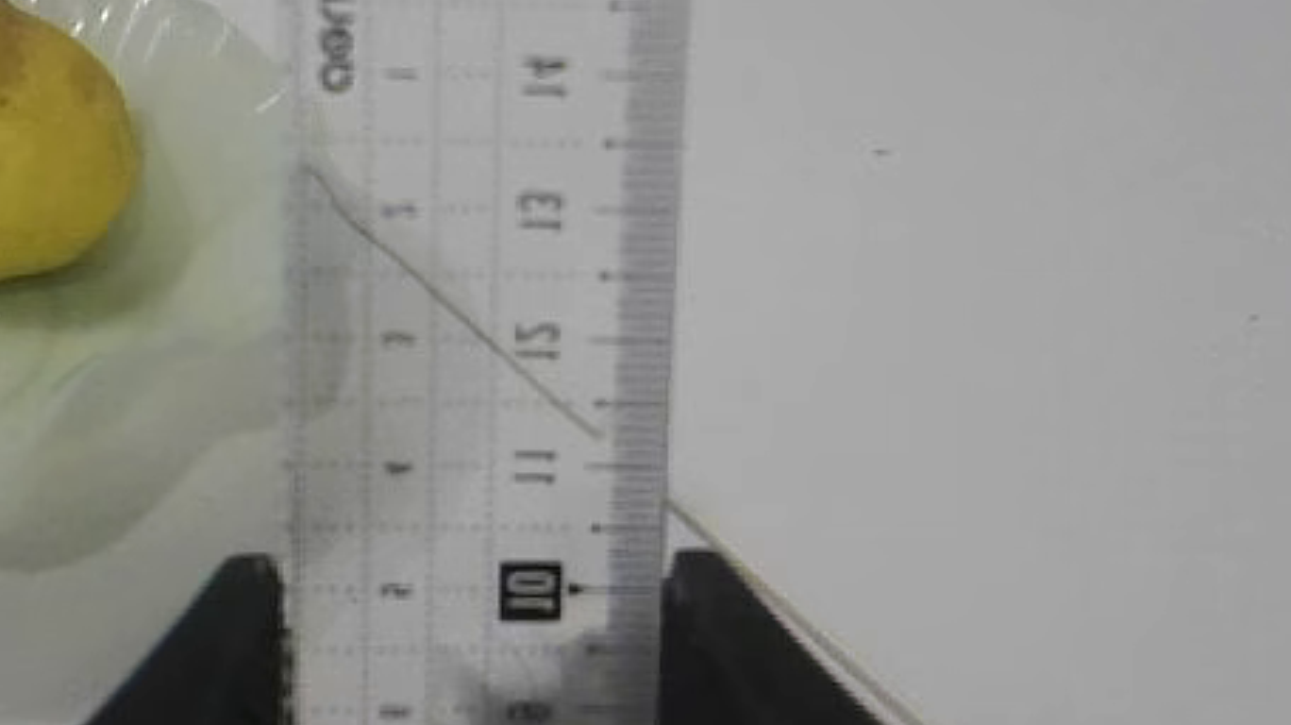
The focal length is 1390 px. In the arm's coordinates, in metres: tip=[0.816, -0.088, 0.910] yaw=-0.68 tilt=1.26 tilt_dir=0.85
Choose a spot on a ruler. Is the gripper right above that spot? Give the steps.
Ruler: at (485, 9)
Where the gripper would land: (461, 595)
Error right in the image ~ -0.004 m
Error up in the image ~ 0.017 m
Image right, in the arm's axes = (cos(yaw), sin(yaw)) = (cos(-0.68), sin(-0.68)) = (0.778, -0.629)
Image up, in the arm's axes = (-sin(yaw), cos(yaw)) = (0.629, 0.778)
Move = error right * image right + error up * image up = -0.004 * (0.778, -0.629) + 0.017 * (0.629, 0.778) = (0.008, 0.016) m
Goal = tip + move = (0.816, -0.088) + (0.008, 0.016) = (0.824, -0.072) m
Length of the move = sqrt(0.008**2 + 0.016**2) = 0.018 m
Lined up (within 0.02 m)? 0.018 < 0.02, so yes
